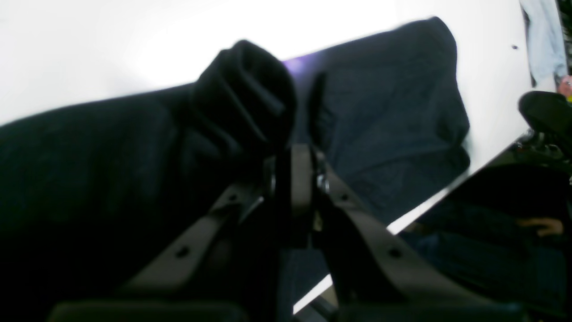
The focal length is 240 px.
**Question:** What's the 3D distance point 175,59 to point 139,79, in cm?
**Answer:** 2.4 cm

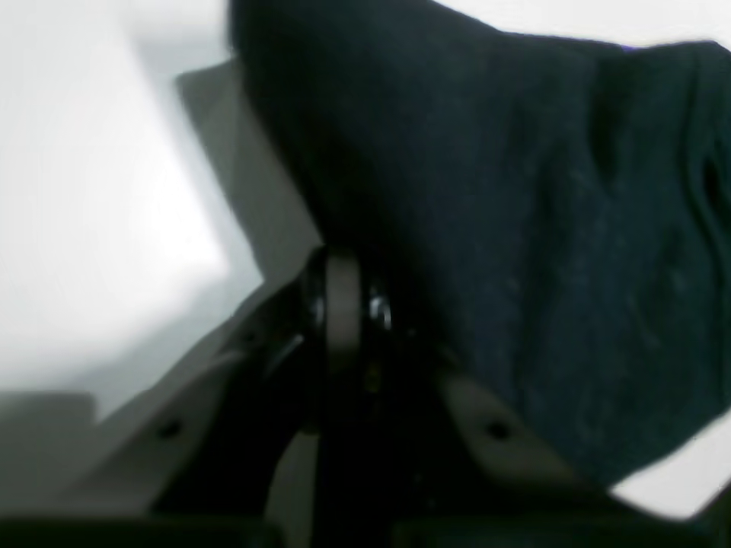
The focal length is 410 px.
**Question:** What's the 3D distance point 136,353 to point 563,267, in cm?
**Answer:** 12.8 cm

